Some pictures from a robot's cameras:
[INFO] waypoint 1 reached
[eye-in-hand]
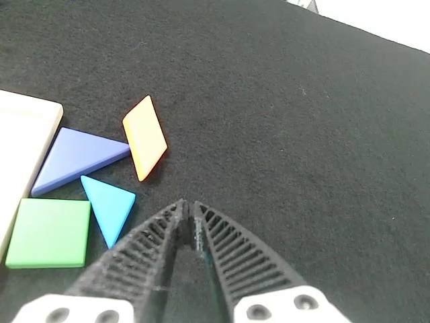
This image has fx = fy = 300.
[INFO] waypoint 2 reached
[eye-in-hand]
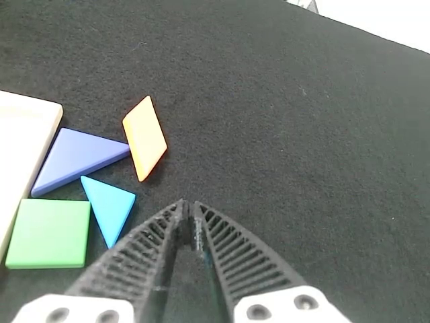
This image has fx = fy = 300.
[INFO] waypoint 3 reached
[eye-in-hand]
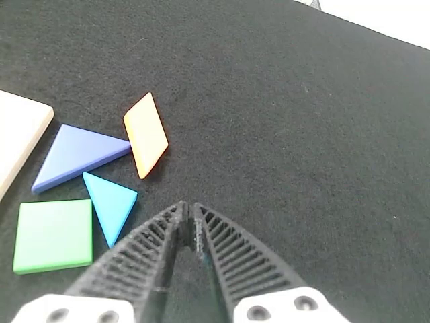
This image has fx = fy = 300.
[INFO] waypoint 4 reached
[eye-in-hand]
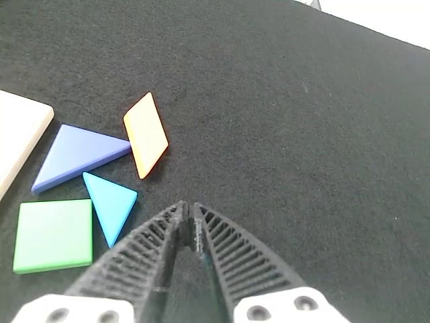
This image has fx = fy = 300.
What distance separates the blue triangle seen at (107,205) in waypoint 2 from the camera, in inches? 7.0 in
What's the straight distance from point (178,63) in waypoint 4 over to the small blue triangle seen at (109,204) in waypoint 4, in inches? 5.4 in
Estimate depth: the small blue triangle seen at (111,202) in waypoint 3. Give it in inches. 7.0 in
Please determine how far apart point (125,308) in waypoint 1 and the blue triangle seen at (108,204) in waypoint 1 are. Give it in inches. 4.4 in
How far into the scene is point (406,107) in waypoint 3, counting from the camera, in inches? 12.7 in
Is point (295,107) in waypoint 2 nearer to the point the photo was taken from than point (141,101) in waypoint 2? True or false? false
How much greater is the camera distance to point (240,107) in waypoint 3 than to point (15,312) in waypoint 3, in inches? 4.1 in
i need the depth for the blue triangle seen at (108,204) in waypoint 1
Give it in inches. 7.0 in
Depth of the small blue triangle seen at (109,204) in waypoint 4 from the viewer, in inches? 7.0 in
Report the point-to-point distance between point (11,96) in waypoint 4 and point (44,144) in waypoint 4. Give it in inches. 1.6 in
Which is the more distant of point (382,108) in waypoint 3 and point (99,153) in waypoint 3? point (382,108) in waypoint 3
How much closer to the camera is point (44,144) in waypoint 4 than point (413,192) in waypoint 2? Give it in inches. 2.9 in
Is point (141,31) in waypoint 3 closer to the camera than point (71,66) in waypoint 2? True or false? false
